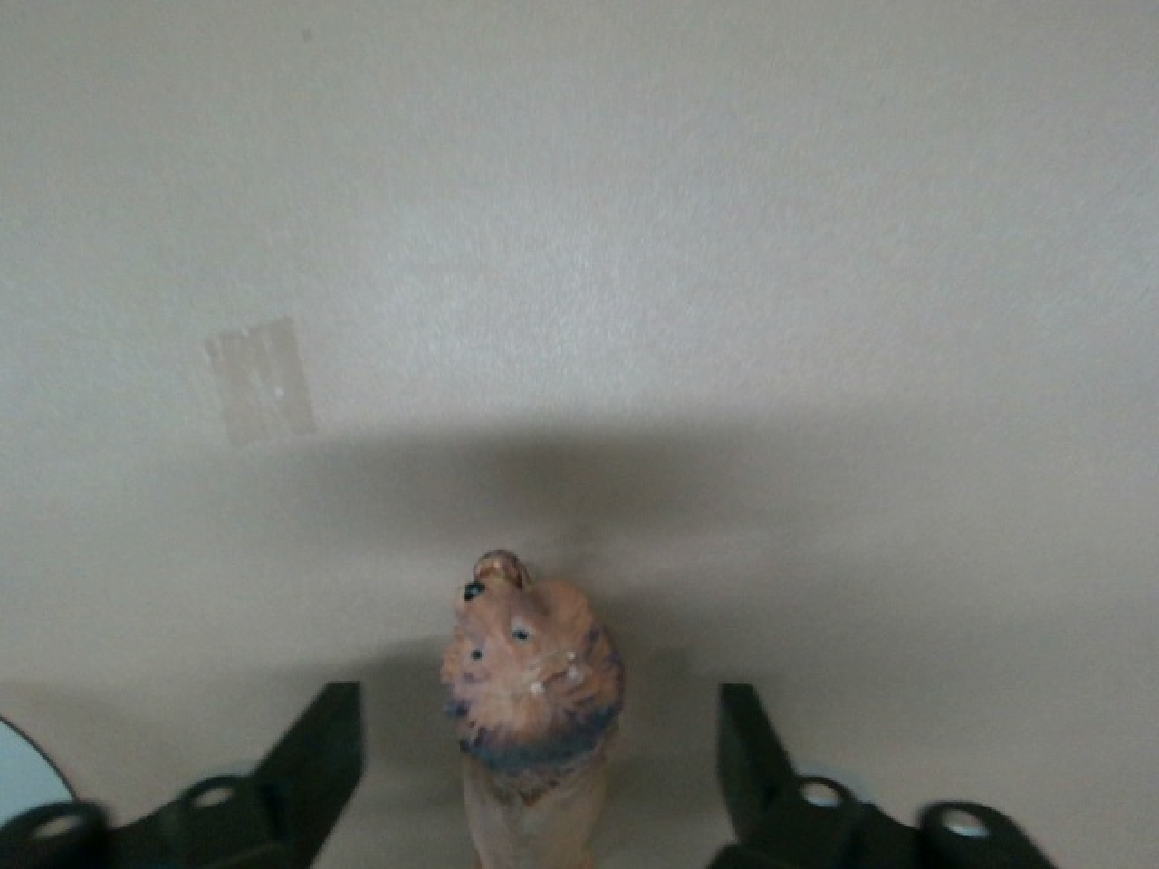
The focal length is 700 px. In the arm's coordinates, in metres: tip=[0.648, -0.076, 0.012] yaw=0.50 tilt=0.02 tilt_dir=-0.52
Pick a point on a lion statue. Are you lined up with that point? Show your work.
Lion statue: pixel (533, 681)
Spot straight below the gripper: (541, 707)
Error right in the picture ≈ 0.002 m
Error up in the picture ≈ 0.032 m
Picture right, in the arm's axes = (cos(yaw), sin(yaw)) = (cos(0.50), sin(0.50)) = (0.878, 0.479)
Picture up, in the arm's axes = (-sin(yaw), cos(yaw)) = (-0.479, 0.878)
Move = error right × picture right + error up × picture up = 0.002 × (0.878, 0.479) + 0.032 × (-0.479, 0.878) = (-0.014, 0.029) m
New position = tip + move = (0.648, -0.076) + (-0.014, 0.029) = (0.634, -0.047) m
Distance to move = √((-0.014)² + 0.029²) = 0.032 m
Lined up (within 0.02 m)? 0.032 ≥ 0.02, so no
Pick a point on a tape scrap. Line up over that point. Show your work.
Tape scrap: pixel (259, 381)
Spot straight below the gripper: (541, 707)
Error right in the picture ≈ -0.071 m
Error up in the picture ≈ 0.077 m
Picture right, in the arm's axes = (cos(yaw), sin(yaw)) = (cos(0.50), sin(0.50)) = (0.878, 0.479)
Picture up, in the arm's axes = (-sin(yaw), cos(yaw)) = (-0.479, 0.878)
Move = error right × picture right + error up × picture up = -0.071 × (0.878, 0.479) + 0.077 × (-0.479, 0.878) = (-0.099, 0.034) m
New position = tip + move = (0.648, -0.076) + (-0.099, 0.034) = (0.549, -0.042) m
Distance to move = √((-0.099)² + 0.034²) = 0.105 m
Already lined up (within 0.02 m)? 0.105 ≥ 0.02, so no
